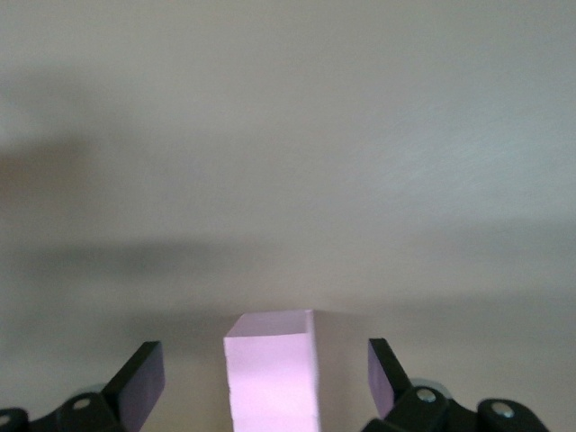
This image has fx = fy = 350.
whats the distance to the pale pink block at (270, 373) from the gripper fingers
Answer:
96 mm in a straight line.
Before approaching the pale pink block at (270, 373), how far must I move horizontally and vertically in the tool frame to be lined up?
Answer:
You'd move 2 mm left and 60 mm down.
